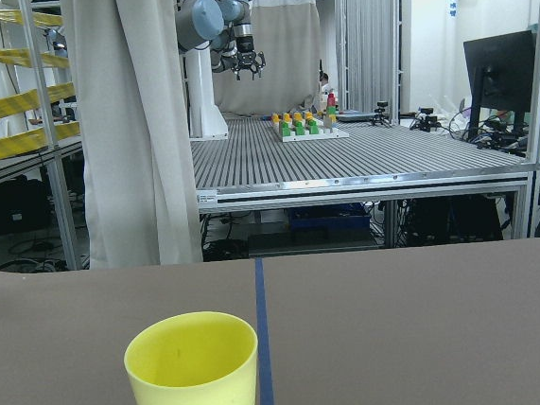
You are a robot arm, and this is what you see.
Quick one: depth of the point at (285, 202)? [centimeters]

118.3 cm

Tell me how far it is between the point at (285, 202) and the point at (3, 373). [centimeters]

85.9 cm

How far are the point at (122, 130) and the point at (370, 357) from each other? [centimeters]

86.8 cm

